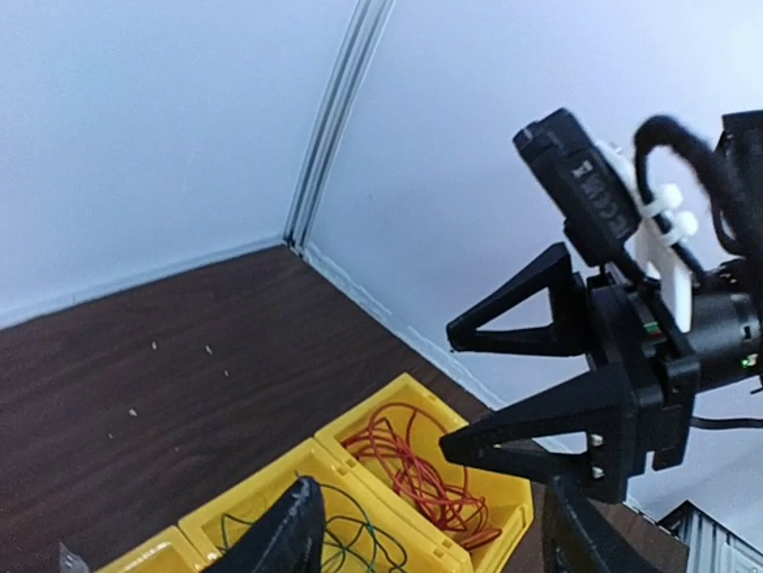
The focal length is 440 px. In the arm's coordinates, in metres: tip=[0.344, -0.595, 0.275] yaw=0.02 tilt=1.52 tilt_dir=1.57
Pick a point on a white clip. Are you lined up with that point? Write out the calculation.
White clip: at (671, 196)
Going straight down, the gripper lands: below the picture
Offset right in the picture: about 0.059 m
Offset up in the picture: about 0.075 m
Picture right, in the arm's axes = (cos(yaw), sin(yaw)) = (cos(0.02), sin(0.02)) = (1.000, 0.020)
Picture up, in the arm's axes = (-sin(yaw), cos(yaw)) = (-0.020, 1.000)
Move = offset right * picture right + offset up * picture up = 0.059 * (1.000, 0.020) + 0.075 * (-0.020, 1.000) = (0.057, 0.076) m
Goal = tip + move = (0.344, -0.595) + (0.057, 0.076) = (0.401, -0.519) m
Distance to move = sqrt(0.057^2 + 0.076^2) = 0.095 m
Lined up (within 0.02 m)? 0.095 >= 0.02, so no
